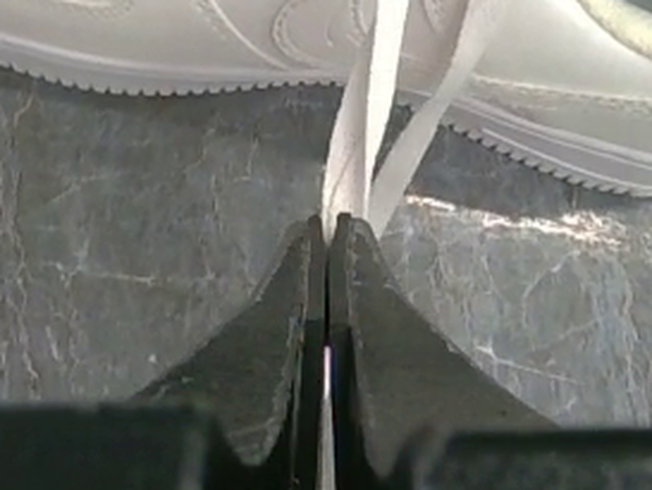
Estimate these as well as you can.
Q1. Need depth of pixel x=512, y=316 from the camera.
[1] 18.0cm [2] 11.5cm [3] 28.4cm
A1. 3

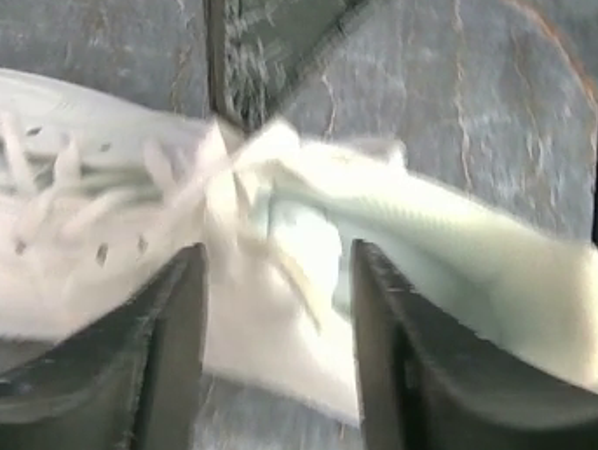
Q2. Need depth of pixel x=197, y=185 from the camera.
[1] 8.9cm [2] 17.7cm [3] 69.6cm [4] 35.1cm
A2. 2

